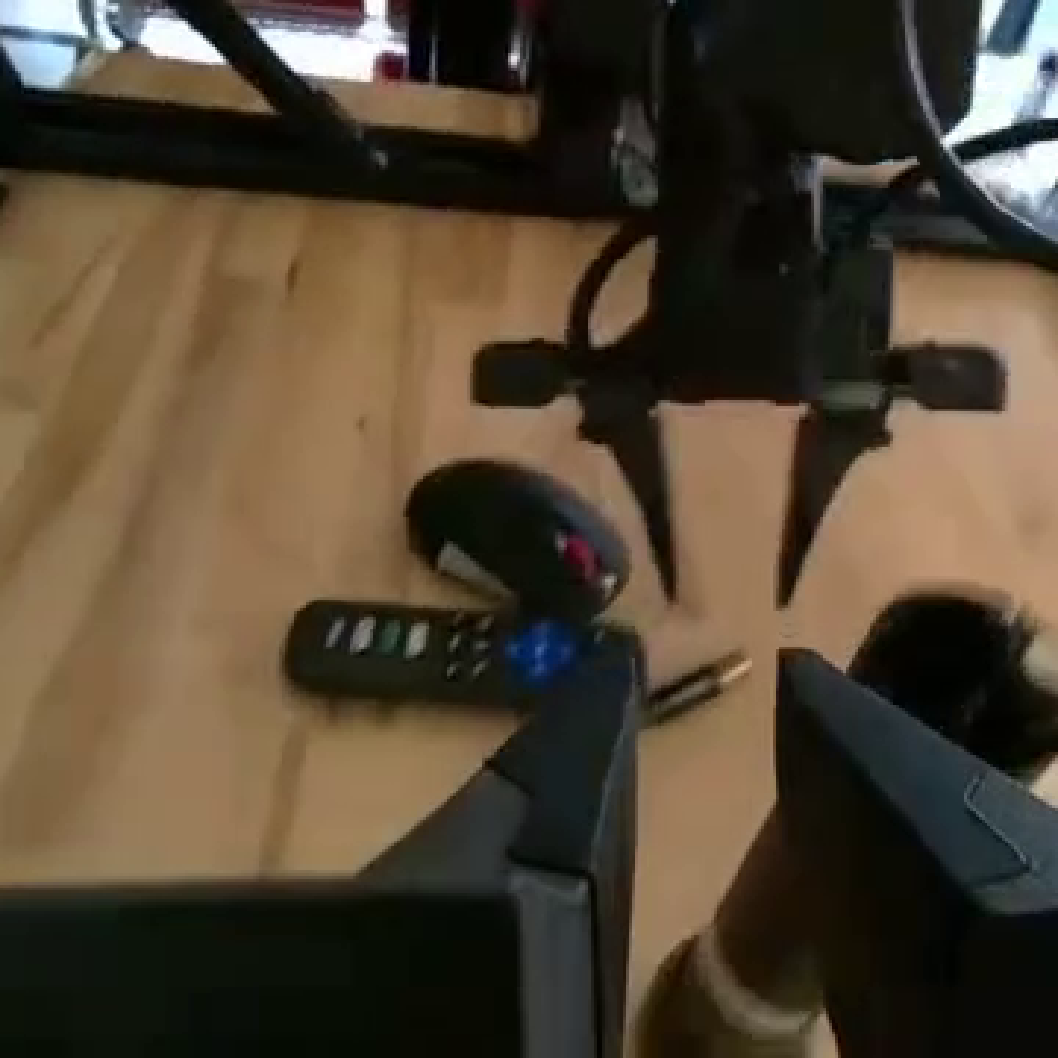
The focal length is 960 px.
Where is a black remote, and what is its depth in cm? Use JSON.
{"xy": [383, 650], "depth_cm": 36.7}
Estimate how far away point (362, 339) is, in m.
0.523
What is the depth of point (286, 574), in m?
0.406
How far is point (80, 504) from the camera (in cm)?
41.3
